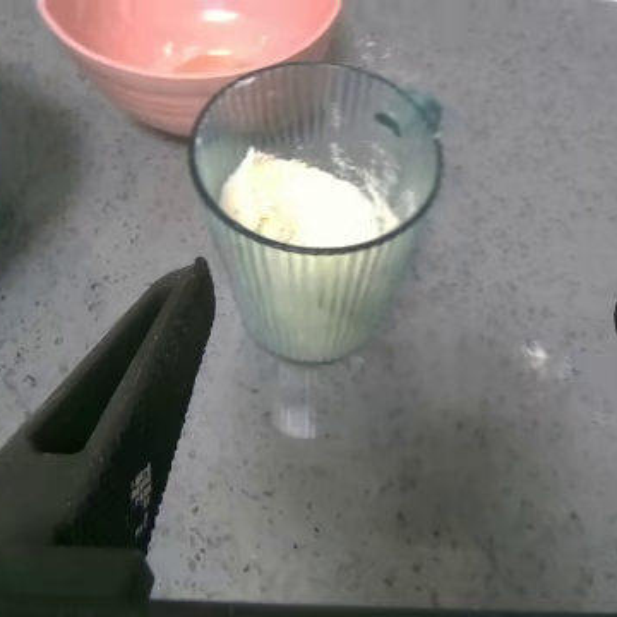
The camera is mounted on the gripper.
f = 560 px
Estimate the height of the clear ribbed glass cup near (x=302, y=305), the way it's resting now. Approx. 10.5 cm
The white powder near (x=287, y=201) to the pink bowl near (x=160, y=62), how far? Approx. 17.4 cm
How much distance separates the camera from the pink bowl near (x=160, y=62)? Approx. 33.5 cm
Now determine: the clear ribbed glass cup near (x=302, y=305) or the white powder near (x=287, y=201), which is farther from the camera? The white powder
